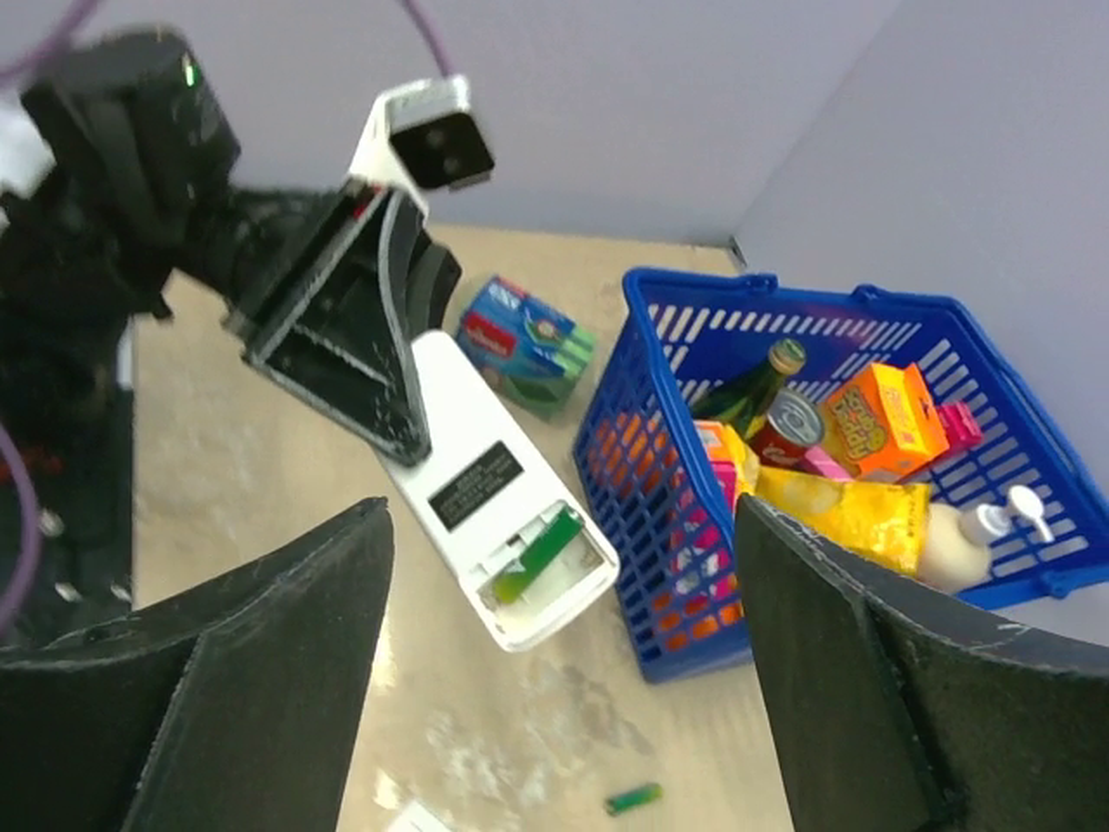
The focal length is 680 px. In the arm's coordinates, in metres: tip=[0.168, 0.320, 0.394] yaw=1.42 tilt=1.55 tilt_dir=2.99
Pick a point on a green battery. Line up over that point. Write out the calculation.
Green battery: pixel (617, 805)
Spot straight below the gripper: (352, 805)
Gap right in the picture ≈ 0.179 m
Gap up in the picture ≈ 0.011 m
Picture right, in the arm's axes = (cos(yaw), sin(yaw)) = (cos(1.42), sin(1.42)) = (0.150, 0.989)
Picture up, in the arm's axes = (-sin(yaw), cos(yaw)) = (-0.989, 0.150)
Move = gap right × picture right + gap up × picture up = 0.179 × (0.150, 0.989) + 0.011 × (-0.989, 0.150) = (0.016, 0.179) m
Goal = tip + move = (0.168, 0.320) + (0.016, 0.179) = (0.184, 0.499) m
Distance to move = √(0.016² + 0.179²) = 0.180 m
Lined up before the move (within 0.02 m)? 0.180 ≥ 0.02, so no
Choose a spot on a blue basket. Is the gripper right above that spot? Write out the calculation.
Blue basket: pixel (695, 328)
Spot straight below the gripper: (352, 805)
Gap right in the picture ≈ 0.194 m
Gap up in the picture ≈ 0.344 m
Picture right, in the arm's axes = (cos(yaw), sin(yaw)) = (cos(1.42), sin(1.42)) = (0.150, 0.989)
Picture up, in the arm's axes = (-sin(yaw), cos(yaw)) = (-0.989, 0.150)
Move = gap right × picture right + gap up × picture up = 0.194 × (0.150, 0.989) + 0.344 × (-0.989, 0.150) = (-0.311, 0.243) m
Goal = tip + move = (0.168, 0.320) + (-0.311, 0.243) = (-0.143, 0.563) m
Distance to move = √((-0.311)² + 0.243²) = 0.395 m
Lined up (within 0.02 m)? 0.395 ≥ 0.02, so no
